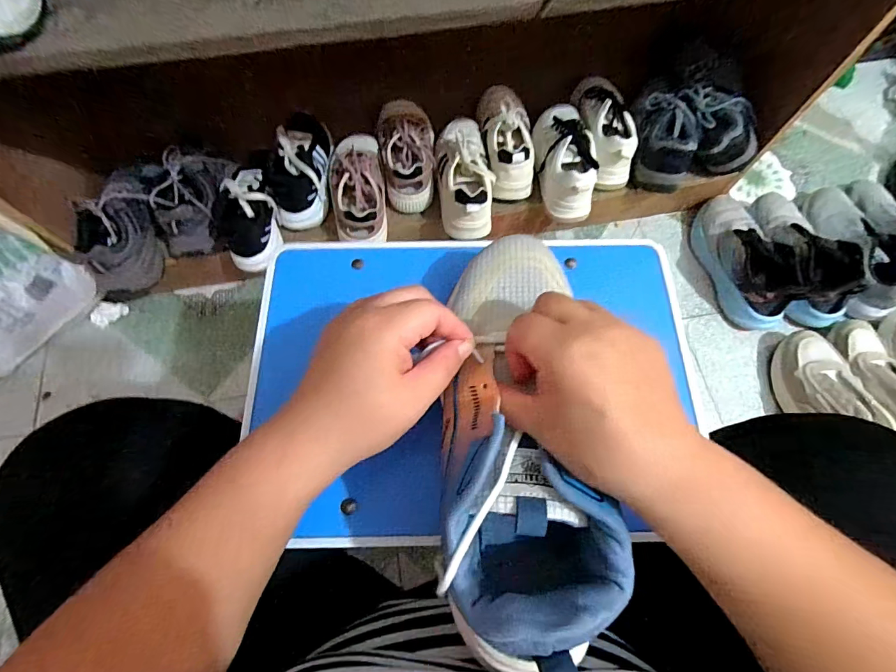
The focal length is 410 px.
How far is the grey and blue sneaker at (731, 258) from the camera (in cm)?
80.5
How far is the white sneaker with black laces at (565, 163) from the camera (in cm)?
76.1
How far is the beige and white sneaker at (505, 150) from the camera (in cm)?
76.4
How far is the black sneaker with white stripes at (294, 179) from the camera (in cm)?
74.5
